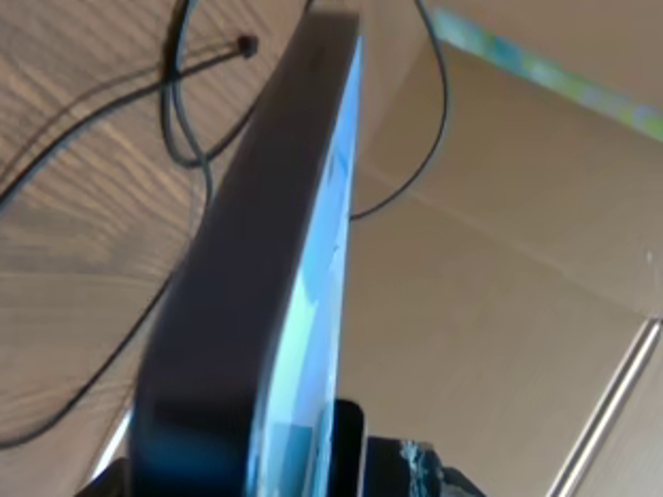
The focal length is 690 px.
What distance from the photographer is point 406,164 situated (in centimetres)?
97.1

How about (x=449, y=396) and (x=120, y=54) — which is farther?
(x=449, y=396)

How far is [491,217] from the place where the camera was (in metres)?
0.950

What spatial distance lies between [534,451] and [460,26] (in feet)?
1.884

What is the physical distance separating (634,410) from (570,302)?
0.158 meters

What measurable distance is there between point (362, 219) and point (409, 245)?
0.073 m

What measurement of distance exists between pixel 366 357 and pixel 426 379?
0.084m

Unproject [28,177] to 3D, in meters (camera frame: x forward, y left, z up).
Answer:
(0.305, 0.137, 0.032)

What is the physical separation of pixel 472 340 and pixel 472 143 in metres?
0.270

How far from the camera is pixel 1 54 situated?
0.261m

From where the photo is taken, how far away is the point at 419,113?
3.204ft

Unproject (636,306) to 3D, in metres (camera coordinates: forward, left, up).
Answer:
(0.922, -0.397, -0.076)

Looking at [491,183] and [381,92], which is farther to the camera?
[491,183]

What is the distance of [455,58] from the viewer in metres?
0.980

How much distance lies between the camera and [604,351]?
91.8 centimetres

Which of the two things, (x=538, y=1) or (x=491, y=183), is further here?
(x=491, y=183)

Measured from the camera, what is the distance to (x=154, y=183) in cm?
43.4

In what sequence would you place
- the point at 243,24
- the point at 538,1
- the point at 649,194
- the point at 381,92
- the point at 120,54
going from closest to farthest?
the point at 120,54 → the point at 243,24 → the point at 538,1 → the point at 381,92 → the point at 649,194

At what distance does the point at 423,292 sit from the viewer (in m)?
0.947

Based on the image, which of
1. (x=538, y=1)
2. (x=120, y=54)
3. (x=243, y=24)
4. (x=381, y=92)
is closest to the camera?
(x=120, y=54)

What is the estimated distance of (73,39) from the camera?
0.296 metres

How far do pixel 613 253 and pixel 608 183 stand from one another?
94mm

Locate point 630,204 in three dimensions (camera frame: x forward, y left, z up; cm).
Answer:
(93.8, -39.6, 5.8)
